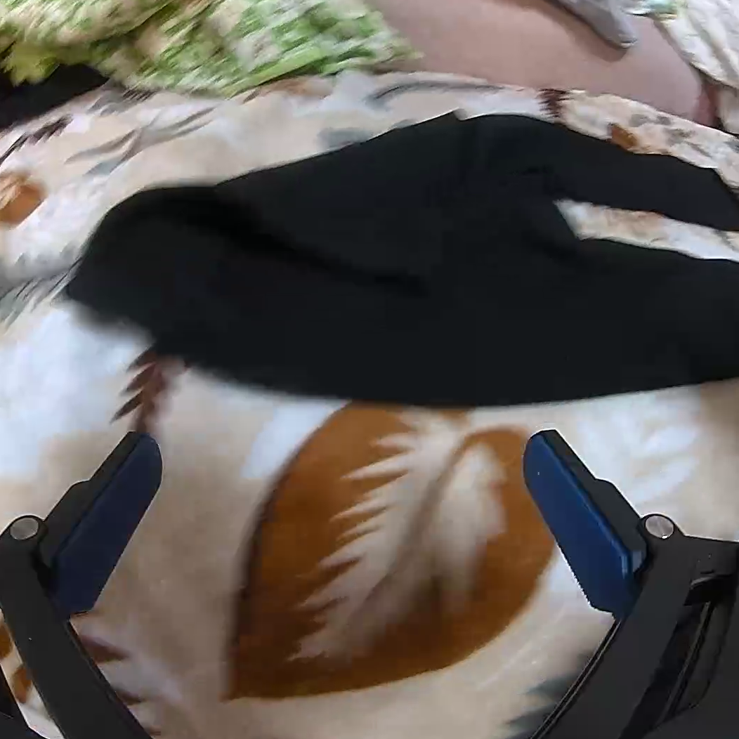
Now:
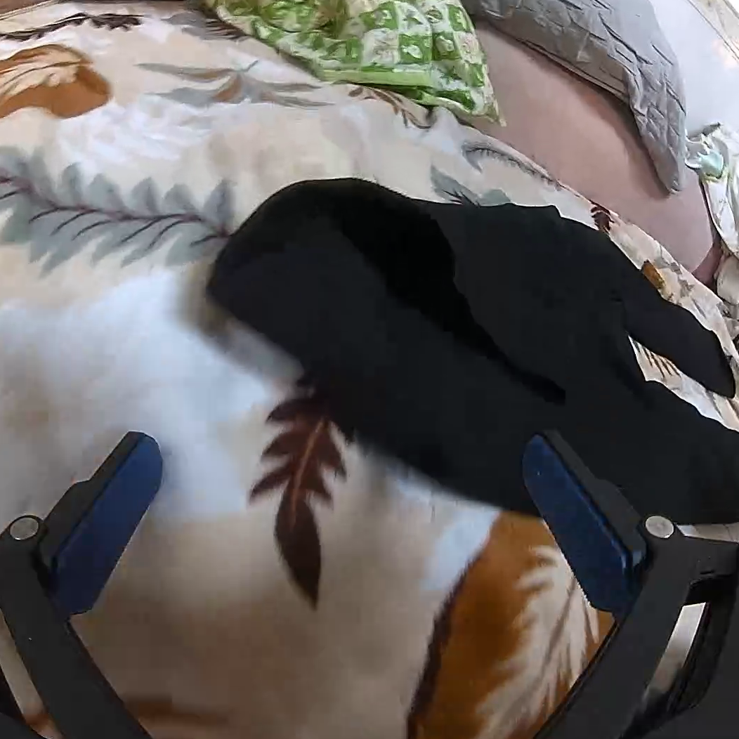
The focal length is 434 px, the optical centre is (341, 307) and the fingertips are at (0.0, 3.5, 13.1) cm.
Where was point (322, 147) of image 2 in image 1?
[169, 169]
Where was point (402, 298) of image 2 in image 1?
[253, 251]
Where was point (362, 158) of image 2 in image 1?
[220, 156]
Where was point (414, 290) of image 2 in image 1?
[260, 243]
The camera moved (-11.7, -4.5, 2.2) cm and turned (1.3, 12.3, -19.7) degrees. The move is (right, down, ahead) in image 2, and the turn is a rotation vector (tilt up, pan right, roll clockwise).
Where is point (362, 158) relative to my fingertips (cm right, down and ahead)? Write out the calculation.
Same point in image 1: (220, 156)
Lens distortion: small
Without the rotation = (220, 156) rotated by (-1.3, -12.3, 19.7) degrees = (178, 106)
Parallax in x = 178 - 362 = -184 px
Pixels from centre = 178 - 341 = -163 px
Depth = (focal length * move right - pixels from centre * move ahead) / parallax = (434 * (-11.7) - (-163) * 2.2) / (-184) = (-5077.8 - (-358.6)) / (-184) = -4719.2 / (-184) = 25.6 cm
Right of the camera ≈ 1.3 cm
Down from the camera ≈ -9.2 cm
From the fingertips = (right, down, depth) - fingertips = (1.3, -9.2, 25.6) - (0.0, 3.5, 13.1) = (1.3, -12.7, 12.5) cm
Would closing now pinch that exact spot? no
